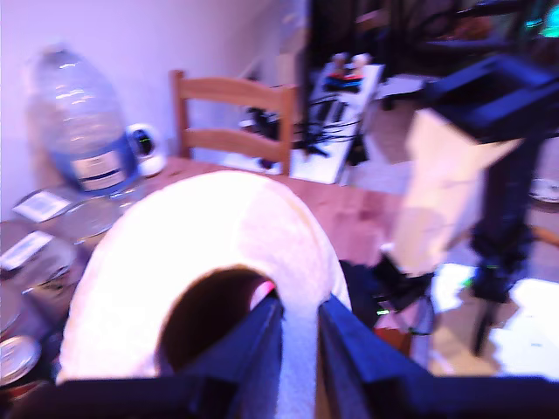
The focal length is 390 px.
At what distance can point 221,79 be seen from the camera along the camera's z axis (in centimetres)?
91.9

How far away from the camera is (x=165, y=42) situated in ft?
3.17

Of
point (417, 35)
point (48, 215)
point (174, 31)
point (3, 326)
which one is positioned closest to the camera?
point (3, 326)

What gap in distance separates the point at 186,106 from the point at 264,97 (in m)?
0.23

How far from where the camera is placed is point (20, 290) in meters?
0.56

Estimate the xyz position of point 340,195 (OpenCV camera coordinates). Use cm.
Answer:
(12.2, -4.3, 87.9)

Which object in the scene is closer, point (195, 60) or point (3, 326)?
point (3, 326)

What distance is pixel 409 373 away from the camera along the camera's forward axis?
0.08 metres

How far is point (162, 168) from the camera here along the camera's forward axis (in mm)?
961

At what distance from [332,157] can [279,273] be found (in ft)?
4.09

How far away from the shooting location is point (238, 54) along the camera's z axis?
1.30 meters

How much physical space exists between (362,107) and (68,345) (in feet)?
5.04

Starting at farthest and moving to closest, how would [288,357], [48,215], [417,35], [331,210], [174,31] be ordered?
[417,35] > [174,31] > [331,210] > [48,215] > [288,357]

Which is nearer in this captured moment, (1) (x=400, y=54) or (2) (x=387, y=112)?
(1) (x=400, y=54)

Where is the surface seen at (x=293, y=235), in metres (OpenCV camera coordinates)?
(0.003, 0.006, 0.121)

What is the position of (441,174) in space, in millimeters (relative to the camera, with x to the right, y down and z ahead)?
(157, -41, 399)

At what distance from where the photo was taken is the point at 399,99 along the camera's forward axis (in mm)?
2957

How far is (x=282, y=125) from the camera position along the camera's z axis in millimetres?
933

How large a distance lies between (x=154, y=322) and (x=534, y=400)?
97mm

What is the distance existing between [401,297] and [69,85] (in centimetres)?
61.8

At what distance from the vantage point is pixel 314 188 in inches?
35.46

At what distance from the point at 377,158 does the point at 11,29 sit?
2079mm

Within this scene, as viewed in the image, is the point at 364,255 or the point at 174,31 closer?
the point at 364,255
